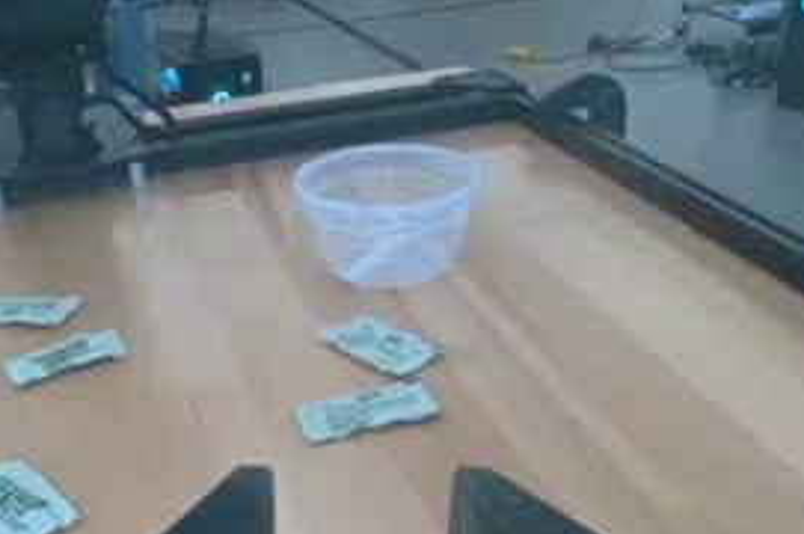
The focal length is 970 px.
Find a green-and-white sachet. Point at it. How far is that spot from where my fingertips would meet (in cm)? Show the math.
Where the fingertips would meet: at (371, 526), depth ≈ 10.9 cm
Green-and-white sachet: at (402, 404), depth ≈ 43.4 cm
Forward = object depth − fingertip depth = 43.4 − 10.9 = 32.5 cm
Right of the fingertips ≈ 4.5 cm
Down from the fingertips ≈ 0.1 cm
Distance = √(forward² + right² + down²) = √(32.5² + 4.5² + 0.1²) = 32.8 cm
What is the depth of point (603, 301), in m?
0.504
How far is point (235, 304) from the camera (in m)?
0.539
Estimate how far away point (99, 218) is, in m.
0.678
